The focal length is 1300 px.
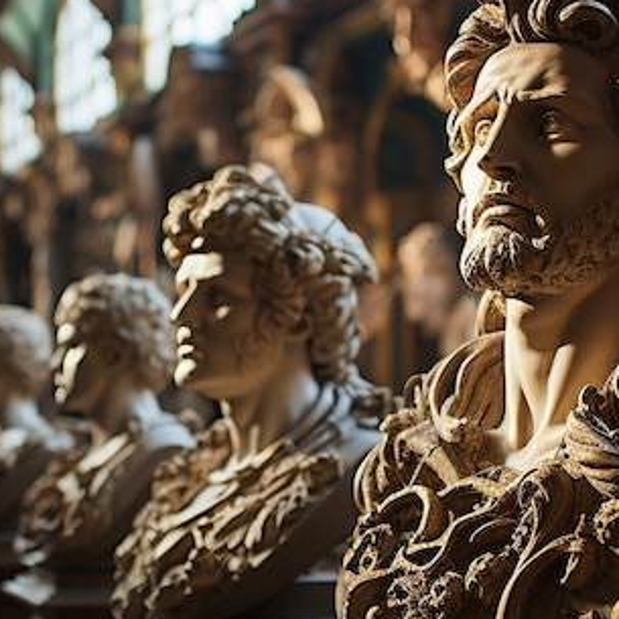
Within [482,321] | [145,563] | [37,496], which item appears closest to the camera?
[482,321]

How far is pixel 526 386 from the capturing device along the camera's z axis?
5.68 ft

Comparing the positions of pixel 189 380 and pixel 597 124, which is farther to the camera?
pixel 189 380

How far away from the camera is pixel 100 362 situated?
3464 mm

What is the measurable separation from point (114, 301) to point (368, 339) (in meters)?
4.15

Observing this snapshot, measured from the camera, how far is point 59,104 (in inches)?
538

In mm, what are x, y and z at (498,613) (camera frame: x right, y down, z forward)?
(214, 344, 1447)

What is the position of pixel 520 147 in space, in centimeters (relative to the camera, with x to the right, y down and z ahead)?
(26, -20, 161)

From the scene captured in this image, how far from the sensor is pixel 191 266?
2576mm

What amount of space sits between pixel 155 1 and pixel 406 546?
32.0 feet

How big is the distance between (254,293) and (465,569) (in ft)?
3.61

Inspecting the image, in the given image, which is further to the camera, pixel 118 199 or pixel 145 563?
pixel 118 199

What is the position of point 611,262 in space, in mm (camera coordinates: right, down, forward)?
(375, -57, 1621)

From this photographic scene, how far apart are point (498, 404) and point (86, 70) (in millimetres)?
11593

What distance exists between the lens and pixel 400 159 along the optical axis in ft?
25.7

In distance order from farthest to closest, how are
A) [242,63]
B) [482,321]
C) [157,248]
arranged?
[157,248]
[242,63]
[482,321]

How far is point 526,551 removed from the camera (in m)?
1.46

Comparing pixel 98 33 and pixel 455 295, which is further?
pixel 98 33

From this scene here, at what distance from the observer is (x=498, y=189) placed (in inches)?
63.9

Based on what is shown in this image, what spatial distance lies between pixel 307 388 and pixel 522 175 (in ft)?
3.62

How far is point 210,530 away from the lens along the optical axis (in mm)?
2403

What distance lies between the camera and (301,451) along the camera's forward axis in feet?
8.16
